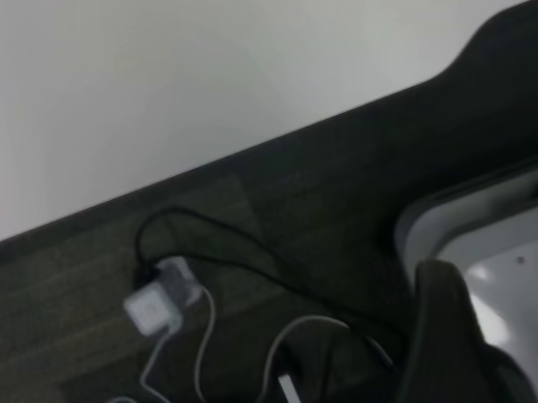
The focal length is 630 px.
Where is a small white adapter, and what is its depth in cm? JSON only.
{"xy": [156, 307], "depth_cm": 114.5}
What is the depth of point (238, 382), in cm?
128.4
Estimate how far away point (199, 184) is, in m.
1.25
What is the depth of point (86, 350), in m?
1.25
